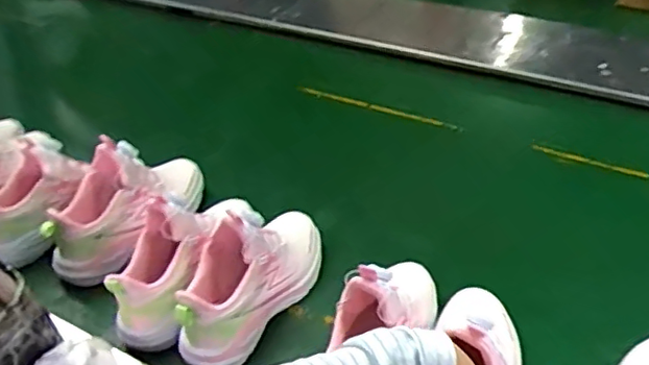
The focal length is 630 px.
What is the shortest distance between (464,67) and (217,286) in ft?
2.309

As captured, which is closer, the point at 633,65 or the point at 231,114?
the point at 633,65

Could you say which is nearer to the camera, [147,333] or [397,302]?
[397,302]

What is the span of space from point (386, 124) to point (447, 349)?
93.3 cm

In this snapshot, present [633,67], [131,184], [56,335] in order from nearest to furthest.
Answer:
[56,335] < [131,184] < [633,67]

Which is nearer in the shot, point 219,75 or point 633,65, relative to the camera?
point 633,65

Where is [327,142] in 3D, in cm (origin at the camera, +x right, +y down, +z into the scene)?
(0.6, -9.4, 148.0)

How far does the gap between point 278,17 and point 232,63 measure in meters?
0.179

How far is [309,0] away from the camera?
1.360m

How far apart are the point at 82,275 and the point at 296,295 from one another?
0.276m

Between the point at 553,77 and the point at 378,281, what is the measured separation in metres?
0.672

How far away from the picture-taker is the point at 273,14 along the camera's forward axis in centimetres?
136.0

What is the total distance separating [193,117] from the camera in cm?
146.7

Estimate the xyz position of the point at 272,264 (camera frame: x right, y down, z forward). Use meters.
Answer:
(-0.059, 0.094, 0.724)

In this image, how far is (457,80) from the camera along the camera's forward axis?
3.978 ft

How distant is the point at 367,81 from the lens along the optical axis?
1.295 metres

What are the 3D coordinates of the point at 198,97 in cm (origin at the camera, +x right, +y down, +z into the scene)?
(-29.5, -19.9, 148.2)

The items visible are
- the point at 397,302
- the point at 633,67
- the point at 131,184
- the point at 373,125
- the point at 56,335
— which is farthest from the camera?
the point at 373,125

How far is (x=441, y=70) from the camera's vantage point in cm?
124.0

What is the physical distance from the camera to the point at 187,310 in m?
0.642

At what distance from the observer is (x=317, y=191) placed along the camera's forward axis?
1523mm

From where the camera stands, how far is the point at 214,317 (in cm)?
66.5

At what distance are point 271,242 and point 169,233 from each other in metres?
0.117
